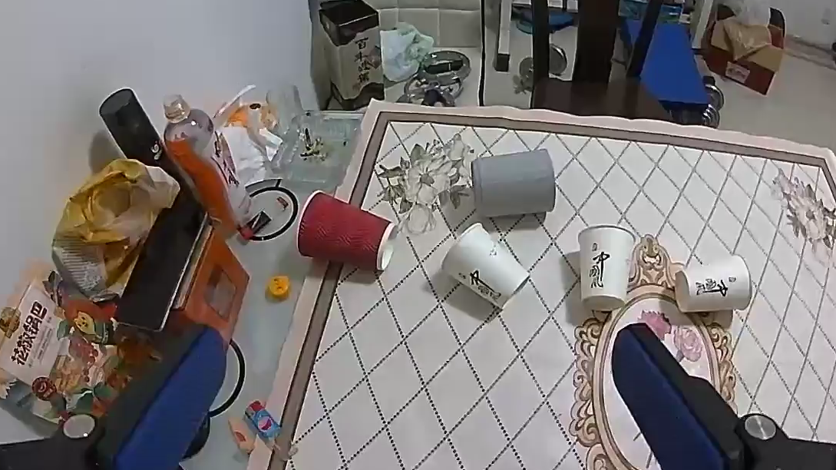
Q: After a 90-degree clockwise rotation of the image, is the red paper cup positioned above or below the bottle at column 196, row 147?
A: below
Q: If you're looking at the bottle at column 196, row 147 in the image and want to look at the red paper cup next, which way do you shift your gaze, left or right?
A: right
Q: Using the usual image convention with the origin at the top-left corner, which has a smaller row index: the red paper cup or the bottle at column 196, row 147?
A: the bottle
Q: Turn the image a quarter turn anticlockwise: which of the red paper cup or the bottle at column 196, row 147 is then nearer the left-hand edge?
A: the bottle
